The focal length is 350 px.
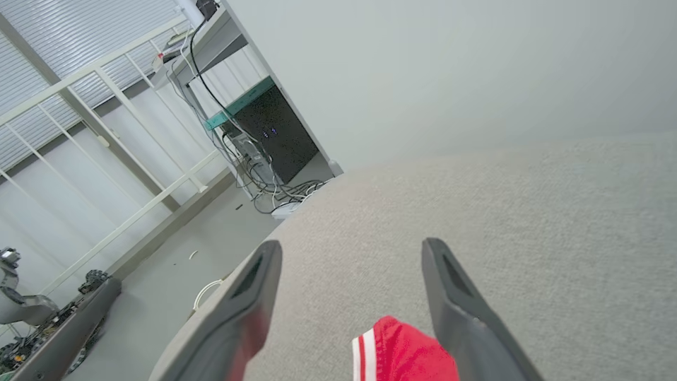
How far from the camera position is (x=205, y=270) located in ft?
5.21

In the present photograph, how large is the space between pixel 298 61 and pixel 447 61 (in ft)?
1.36

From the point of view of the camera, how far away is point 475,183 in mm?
384

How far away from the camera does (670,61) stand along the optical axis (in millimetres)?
451

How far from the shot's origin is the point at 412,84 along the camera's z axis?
745 millimetres

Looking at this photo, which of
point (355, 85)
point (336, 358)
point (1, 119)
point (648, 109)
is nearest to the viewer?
point (336, 358)

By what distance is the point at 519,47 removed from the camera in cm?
56.4

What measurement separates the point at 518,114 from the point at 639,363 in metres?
0.56

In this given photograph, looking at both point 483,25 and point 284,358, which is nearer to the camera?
point 284,358

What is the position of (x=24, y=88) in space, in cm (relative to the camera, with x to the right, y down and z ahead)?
(-171.6, -55.6, 187.9)

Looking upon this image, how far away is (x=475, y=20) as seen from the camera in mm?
578

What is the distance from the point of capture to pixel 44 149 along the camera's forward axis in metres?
1.98

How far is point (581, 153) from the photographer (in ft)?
1.12

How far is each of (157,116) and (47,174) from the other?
689 mm

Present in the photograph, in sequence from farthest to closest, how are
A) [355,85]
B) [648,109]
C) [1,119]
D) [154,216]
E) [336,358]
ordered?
[154,216] > [1,119] > [355,85] > [648,109] > [336,358]

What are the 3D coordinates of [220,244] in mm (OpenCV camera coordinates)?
(-583, 266, 1737)

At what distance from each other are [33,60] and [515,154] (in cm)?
246.5

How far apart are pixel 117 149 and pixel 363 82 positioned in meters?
1.93

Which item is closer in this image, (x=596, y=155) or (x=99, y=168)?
(x=596, y=155)

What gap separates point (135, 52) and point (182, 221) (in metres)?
1.07

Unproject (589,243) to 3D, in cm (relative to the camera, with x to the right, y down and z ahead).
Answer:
(17.8, 3.8, 23.9)

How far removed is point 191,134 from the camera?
2.32 m

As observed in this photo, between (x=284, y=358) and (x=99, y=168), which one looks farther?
(x=99, y=168)
